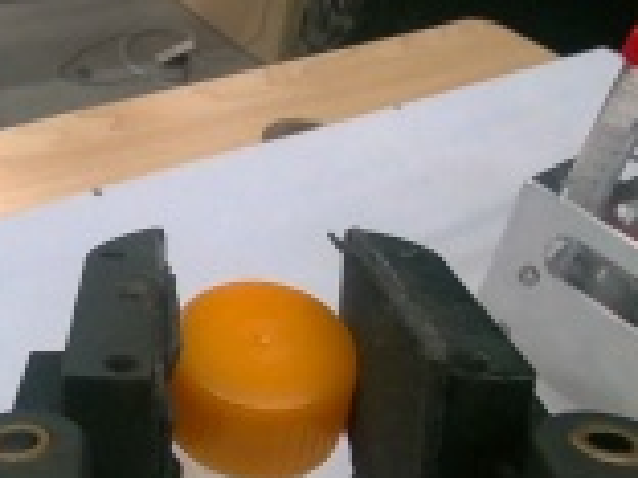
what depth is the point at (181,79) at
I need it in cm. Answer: 199.7 cm
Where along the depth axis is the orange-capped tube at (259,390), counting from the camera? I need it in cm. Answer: 9.4 cm
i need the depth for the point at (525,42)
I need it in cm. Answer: 70.3 cm
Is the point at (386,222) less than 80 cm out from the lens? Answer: yep
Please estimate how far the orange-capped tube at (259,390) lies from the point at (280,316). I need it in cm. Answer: 1.2 cm
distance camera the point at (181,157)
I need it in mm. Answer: 497 mm
